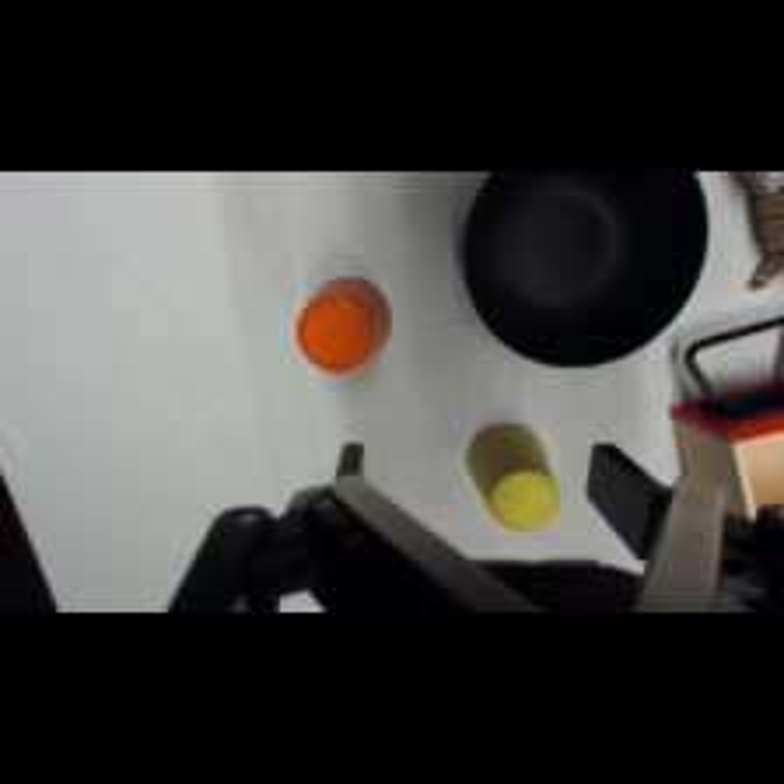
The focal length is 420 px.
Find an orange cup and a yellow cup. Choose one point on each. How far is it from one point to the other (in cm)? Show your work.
Orange cup: at (348, 323), depth ≈ 31.4 cm
Yellow cup: at (509, 467), depth ≈ 35.7 cm
Offset across the image ≈ 17.3 cm
Depth offset = 35.7 - 31.4 = 4.3 cm
Straight-line distance = sqrt(offset across the image^2 + depth offset^2) = sqrt(17.3^2 + 4.3^2) = 17.8 cm
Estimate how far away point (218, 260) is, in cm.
38.5
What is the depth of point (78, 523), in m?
0.48
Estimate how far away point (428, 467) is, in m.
0.44
